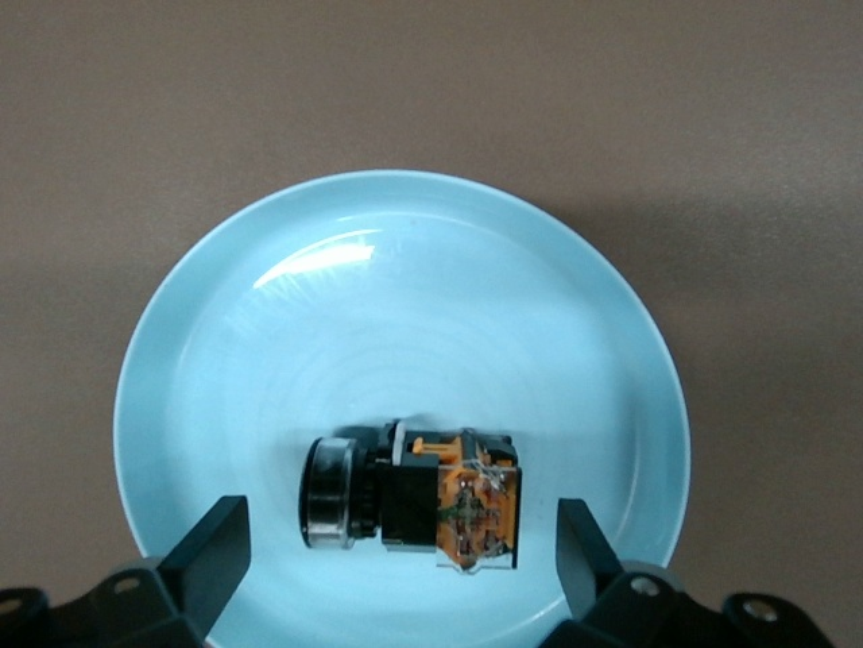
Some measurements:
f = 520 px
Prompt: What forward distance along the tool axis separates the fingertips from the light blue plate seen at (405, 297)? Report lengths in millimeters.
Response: ~10 mm

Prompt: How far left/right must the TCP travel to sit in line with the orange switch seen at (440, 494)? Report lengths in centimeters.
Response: right 1.2 cm

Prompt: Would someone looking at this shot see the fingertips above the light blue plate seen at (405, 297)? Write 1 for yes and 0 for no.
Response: 0

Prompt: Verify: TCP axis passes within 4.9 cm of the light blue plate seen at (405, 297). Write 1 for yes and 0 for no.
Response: 0

